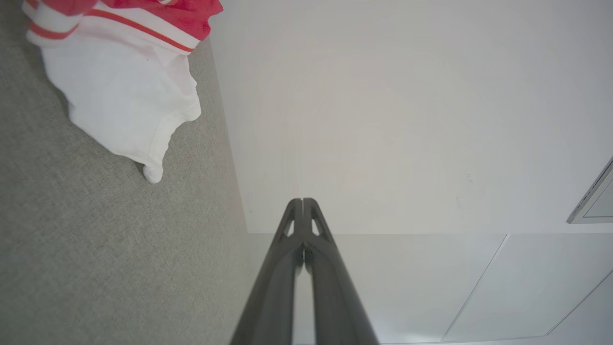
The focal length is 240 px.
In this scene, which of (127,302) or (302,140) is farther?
(302,140)

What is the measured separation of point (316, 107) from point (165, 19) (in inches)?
16.63

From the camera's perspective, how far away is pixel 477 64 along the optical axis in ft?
1.60

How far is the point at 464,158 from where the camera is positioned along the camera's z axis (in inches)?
23.79

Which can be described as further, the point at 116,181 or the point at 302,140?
the point at 302,140

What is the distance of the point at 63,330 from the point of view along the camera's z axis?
0.404 feet

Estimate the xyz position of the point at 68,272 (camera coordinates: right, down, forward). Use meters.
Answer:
(-0.136, 0.061, 0.128)

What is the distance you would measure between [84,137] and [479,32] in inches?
25.10

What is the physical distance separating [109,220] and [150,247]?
4.8 cm

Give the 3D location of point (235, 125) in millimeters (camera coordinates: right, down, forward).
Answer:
(-179, -108, 612)

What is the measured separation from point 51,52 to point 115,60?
0.03 metres

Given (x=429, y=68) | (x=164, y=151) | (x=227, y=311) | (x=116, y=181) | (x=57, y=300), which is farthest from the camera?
(x=429, y=68)

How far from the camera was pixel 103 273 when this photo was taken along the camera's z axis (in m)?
0.15

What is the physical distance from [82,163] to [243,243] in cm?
31.4

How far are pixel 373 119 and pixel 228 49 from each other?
372mm

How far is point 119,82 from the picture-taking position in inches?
5.92

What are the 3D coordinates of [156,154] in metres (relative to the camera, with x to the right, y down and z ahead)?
(-0.123, -0.010, 0.193)

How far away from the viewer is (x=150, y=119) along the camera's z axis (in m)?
0.18

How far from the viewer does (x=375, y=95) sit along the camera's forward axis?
1.820 feet

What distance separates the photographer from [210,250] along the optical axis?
0.29m

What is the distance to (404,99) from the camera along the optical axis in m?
0.56

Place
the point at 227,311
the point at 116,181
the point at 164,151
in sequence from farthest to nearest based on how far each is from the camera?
the point at 227,311, the point at 164,151, the point at 116,181

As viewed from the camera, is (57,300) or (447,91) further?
(447,91)
